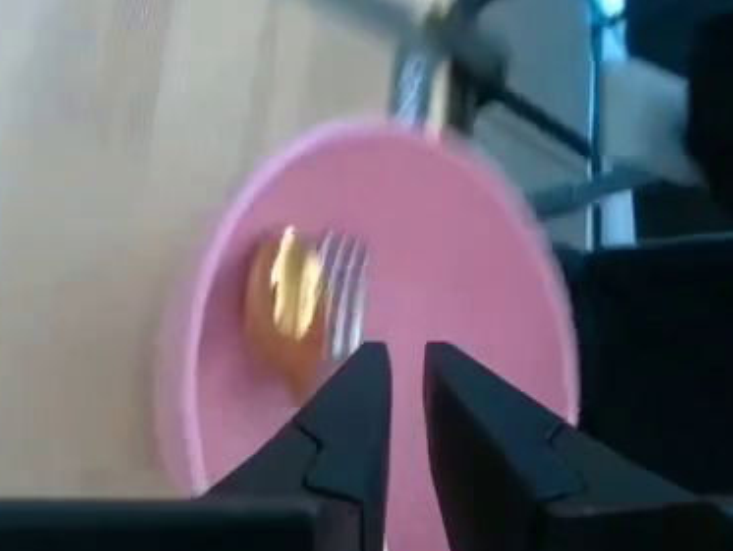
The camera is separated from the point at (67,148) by 0.202 m.
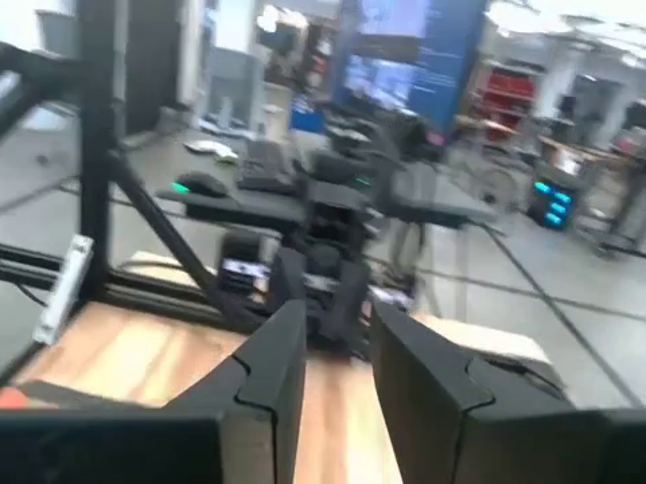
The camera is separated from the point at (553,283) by 3.433 m.
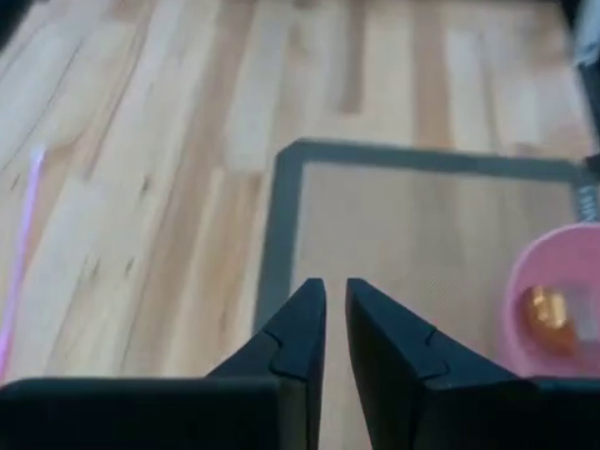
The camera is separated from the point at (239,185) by 0.370 m.
